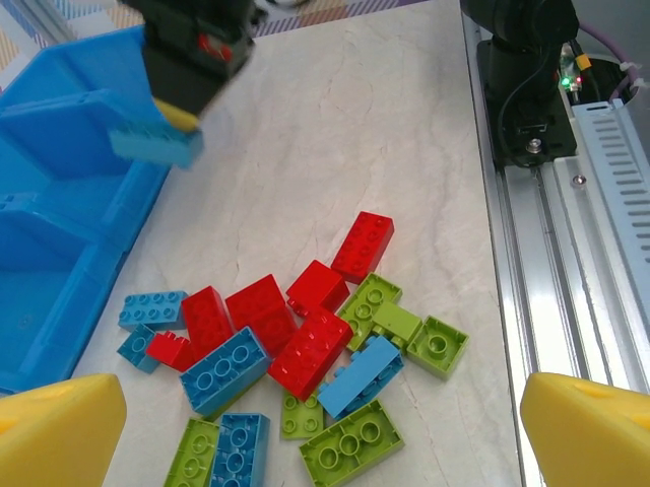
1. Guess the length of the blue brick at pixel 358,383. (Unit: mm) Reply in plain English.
From one end to the other, the blue brick at pixel 358,383 is roughly 62 millimeters.
